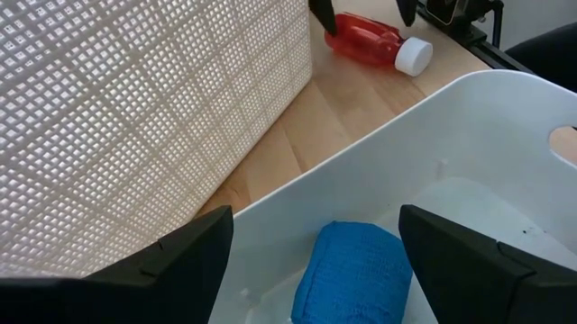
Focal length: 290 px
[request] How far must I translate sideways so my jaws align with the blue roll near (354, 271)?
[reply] right 1.9 centimeters
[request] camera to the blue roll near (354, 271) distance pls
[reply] approx. 13.4 centimeters
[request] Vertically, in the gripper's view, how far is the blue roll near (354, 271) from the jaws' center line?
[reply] down 3.6 centimeters
